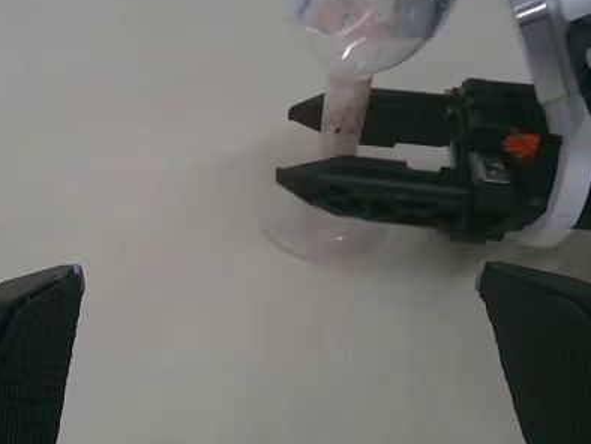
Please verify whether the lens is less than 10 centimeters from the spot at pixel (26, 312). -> Yes
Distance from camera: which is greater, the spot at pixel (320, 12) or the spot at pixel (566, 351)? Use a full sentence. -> Of the spot at pixel (320, 12) and the spot at pixel (566, 351), the more distant from the viewpoint is the spot at pixel (320, 12).
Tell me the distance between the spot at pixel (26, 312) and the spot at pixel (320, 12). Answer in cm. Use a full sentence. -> The segment joining the spot at pixel (26, 312) and the spot at pixel (320, 12) has a length of 16.4 centimeters.
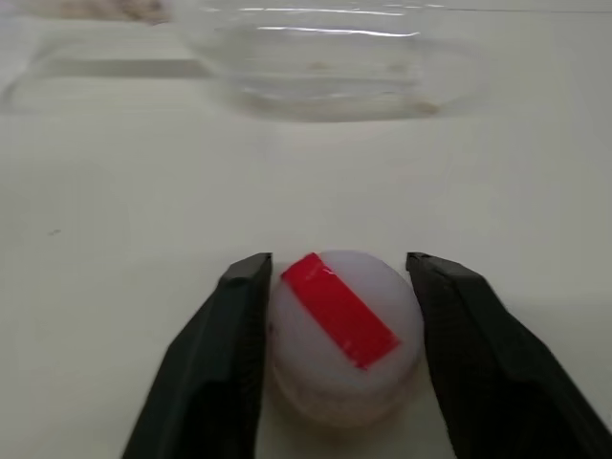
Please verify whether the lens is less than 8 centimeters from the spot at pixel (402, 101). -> No
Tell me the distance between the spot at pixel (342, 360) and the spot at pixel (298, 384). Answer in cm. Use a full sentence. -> The segment joining the spot at pixel (342, 360) and the spot at pixel (298, 384) has a length of 1.2 centimeters.
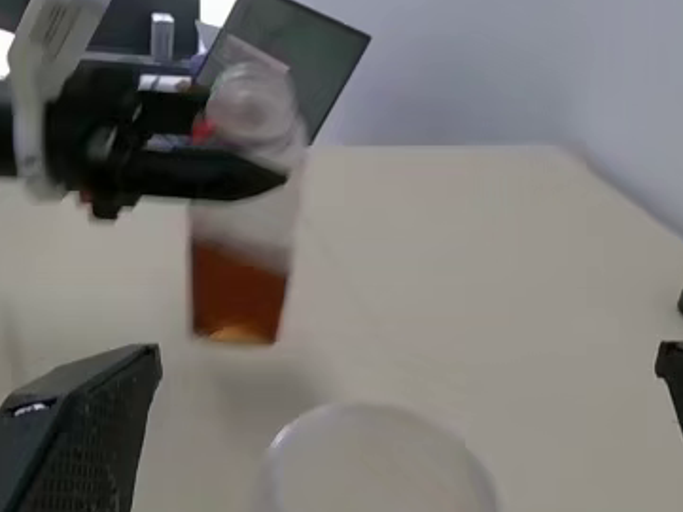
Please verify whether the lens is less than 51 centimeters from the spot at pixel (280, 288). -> Yes
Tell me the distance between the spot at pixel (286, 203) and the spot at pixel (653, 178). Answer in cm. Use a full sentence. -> The segment joining the spot at pixel (286, 203) and the spot at pixel (653, 178) has a length of 56.7 centimeters.
